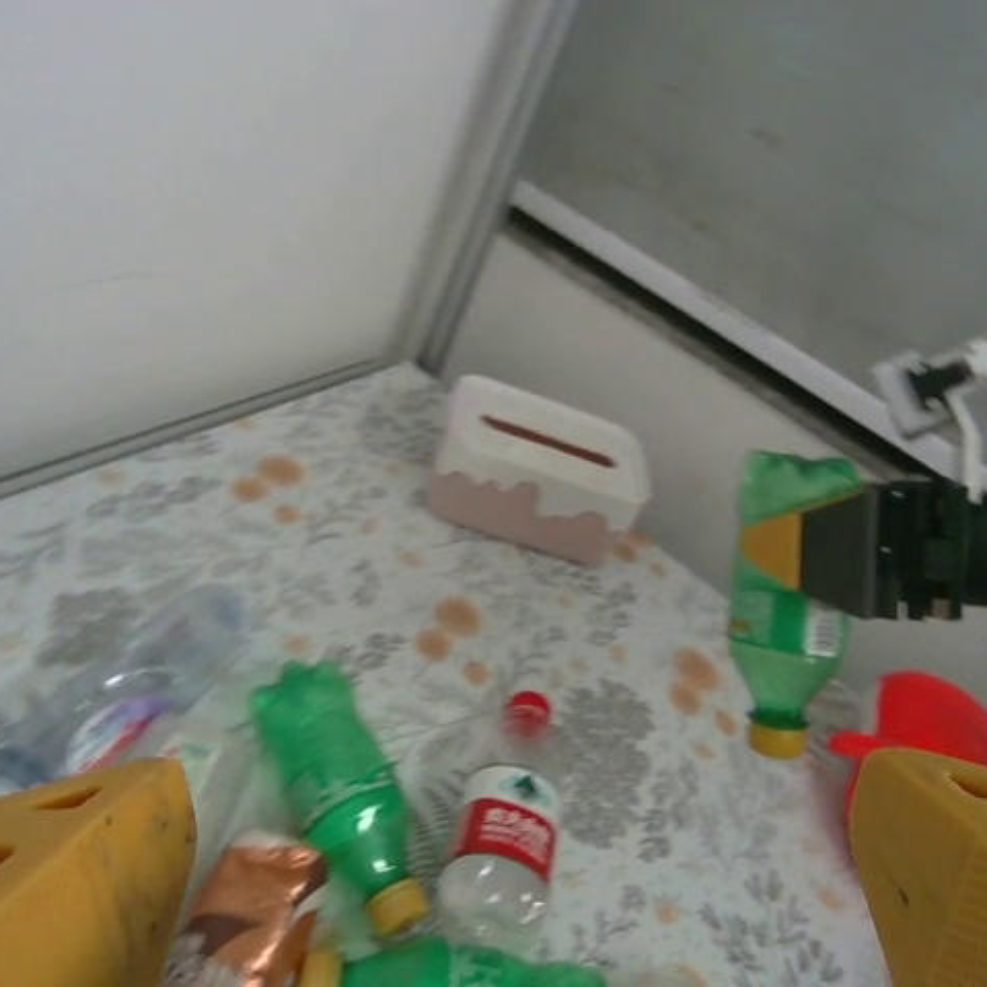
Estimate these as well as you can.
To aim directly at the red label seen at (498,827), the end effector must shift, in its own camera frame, down.
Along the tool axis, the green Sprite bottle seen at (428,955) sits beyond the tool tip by 19 centimeters.
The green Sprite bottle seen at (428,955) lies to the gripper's left.
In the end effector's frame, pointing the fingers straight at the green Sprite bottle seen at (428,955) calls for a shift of 4 centimeters to the left and 30 centimeters down.
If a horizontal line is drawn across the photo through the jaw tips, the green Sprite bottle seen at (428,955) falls below it.
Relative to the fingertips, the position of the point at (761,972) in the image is lower.
